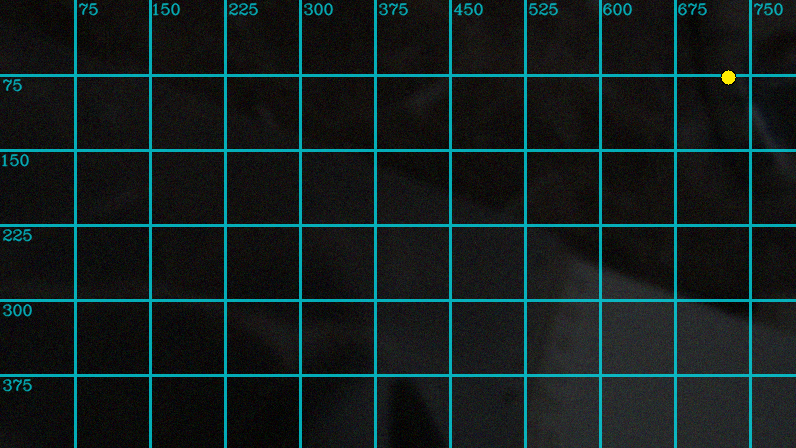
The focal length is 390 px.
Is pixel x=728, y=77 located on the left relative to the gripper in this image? no
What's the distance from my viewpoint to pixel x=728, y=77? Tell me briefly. 22.5 centimeters or so.
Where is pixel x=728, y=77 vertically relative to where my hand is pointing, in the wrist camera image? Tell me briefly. A correction of 3.8 centimeters up.
